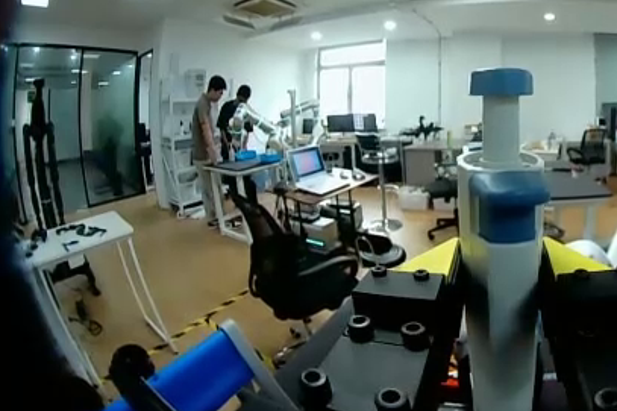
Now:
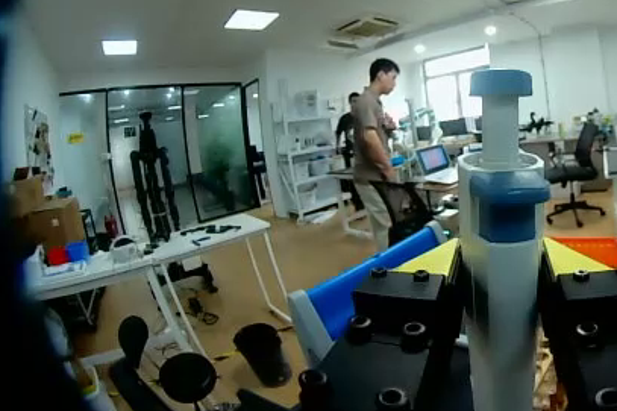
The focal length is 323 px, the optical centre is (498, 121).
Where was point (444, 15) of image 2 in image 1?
[345, 3]
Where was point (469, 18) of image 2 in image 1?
[369, 10]
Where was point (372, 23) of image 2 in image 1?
[269, 2]
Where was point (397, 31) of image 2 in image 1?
[295, 14]
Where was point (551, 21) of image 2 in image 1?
[454, 23]
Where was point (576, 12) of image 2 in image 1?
[482, 18]
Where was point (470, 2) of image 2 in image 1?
out of view
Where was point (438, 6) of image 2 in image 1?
out of view
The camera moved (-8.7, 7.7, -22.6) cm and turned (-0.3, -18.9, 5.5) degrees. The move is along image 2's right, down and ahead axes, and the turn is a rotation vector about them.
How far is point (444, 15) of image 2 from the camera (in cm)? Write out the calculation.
Same point in image 1: (345, 3)
Lens distortion: too large to triangulate
Estimated depth ≈ 433.6 cm
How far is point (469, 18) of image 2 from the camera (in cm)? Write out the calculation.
Same point in image 1: (369, 10)
Lens distortion: too large to triangulate
Estimated depth ≈ 436.3 cm
